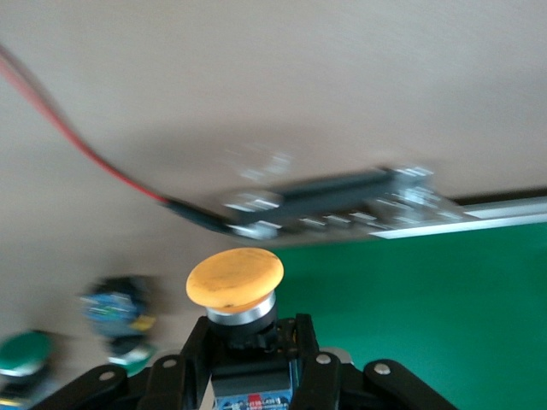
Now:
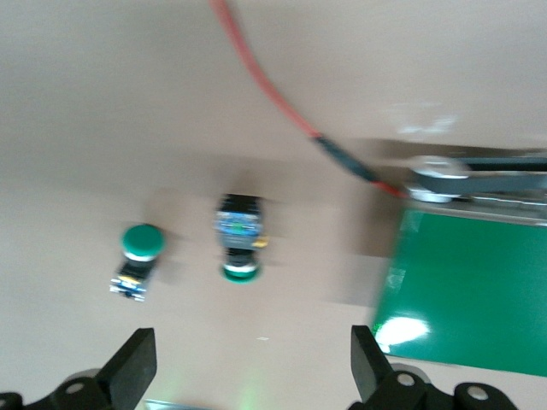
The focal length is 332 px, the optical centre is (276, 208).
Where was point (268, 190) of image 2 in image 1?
[143, 266]
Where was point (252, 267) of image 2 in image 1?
[143, 355]
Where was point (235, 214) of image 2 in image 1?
[102, 298]
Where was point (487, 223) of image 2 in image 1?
[321, 247]
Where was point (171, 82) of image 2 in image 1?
[13, 178]
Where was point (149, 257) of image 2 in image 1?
[30, 369]
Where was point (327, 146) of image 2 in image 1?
[180, 207]
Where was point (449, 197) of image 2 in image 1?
[273, 229]
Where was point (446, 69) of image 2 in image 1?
[259, 110]
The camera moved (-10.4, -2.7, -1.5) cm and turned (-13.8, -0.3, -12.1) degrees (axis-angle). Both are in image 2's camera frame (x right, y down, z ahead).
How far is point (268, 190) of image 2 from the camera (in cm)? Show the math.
Same point in image 1: (143, 266)
Lens distortion: small
With the camera's turn undone = (143, 266) rotated by (13.8, 0.3, 12.1) degrees = (145, 157)
Disparity in x = 145 − 268 = -123 px
Pixels from centre = 145 − 276 = -131 px
Depth = (focal length × move right − pixels from centre × move ahead) / disparity = (332 × (-10.4) − (-131) × (-1.5)) / (-123) = (-3452.8 − 196.5) / (-123) = -3649.3 / (-123) = 29.7 cm
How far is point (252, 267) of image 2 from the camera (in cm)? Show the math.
Same point in image 1: (143, 355)
Lens distortion: small
With the camera's turn undone = (143, 355) rotated by (13.8, 0.3, 12.1) degrees = (135, 239)
Disparity in x = 135 − 252 = -117 px
Pixels from centre = 135 − 276 = -141 px
Depth = (focal length × move right − pixels from centre × move ahead) / disparity = (332 × (-10.4) − (-141) × (-1.5)) / (-117) = (-3452.8 − 211.5) / (-117) = -3664.3 / (-117) = 31.3 cm
